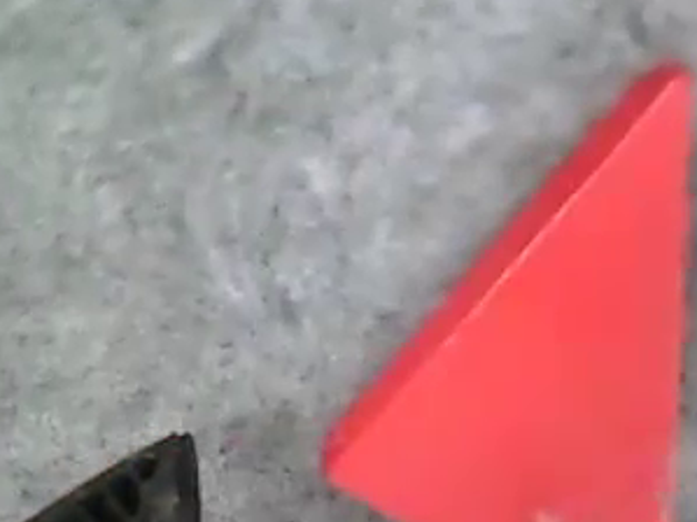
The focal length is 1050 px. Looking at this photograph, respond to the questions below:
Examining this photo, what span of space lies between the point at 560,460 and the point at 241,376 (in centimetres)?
4.6

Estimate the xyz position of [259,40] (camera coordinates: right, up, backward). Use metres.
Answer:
(-0.011, 0.027, -0.128)

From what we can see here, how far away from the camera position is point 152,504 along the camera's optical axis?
111 mm

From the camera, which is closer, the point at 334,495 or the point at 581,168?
the point at 581,168

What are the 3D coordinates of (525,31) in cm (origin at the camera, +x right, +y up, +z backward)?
(2.2, 2.8, -13.2)

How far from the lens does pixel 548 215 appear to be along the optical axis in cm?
13.6

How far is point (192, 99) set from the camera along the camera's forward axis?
0.425 feet

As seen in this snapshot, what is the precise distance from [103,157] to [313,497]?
6.0cm

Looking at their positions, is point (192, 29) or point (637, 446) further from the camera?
point (637, 446)

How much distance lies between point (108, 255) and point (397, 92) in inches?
1.69

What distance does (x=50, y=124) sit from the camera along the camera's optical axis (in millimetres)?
128

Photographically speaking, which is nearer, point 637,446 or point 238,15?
point 238,15

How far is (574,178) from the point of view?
0.445 feet

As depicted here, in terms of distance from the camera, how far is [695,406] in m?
0.16

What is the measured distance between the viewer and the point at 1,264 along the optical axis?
5.31 inches

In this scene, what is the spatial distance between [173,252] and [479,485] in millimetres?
54

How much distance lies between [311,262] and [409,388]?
21 millimetres

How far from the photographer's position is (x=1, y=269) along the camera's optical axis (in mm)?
135

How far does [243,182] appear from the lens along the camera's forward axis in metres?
0.14

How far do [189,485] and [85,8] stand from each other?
0.06 metres

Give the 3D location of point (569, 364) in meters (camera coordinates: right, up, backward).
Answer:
(0.030, -0.014, -0.143)
